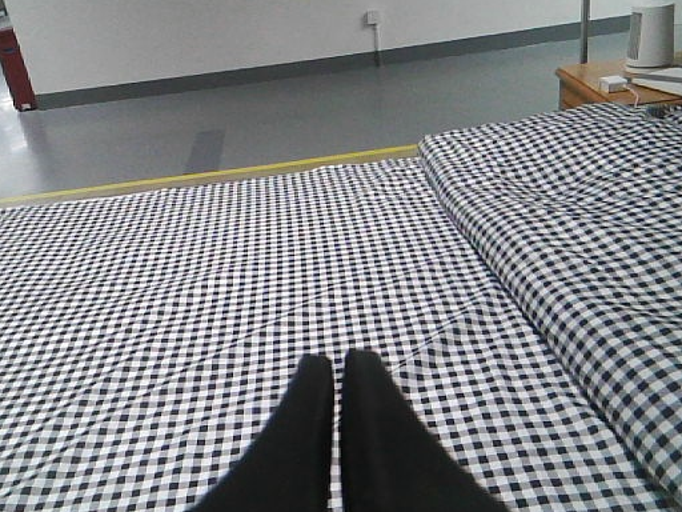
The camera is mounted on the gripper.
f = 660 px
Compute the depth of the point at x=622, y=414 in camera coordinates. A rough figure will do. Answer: about 68 cm
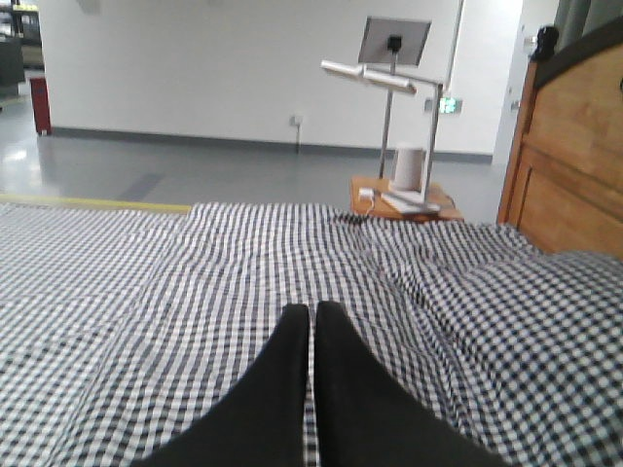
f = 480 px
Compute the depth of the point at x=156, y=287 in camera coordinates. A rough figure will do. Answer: about 97 cm
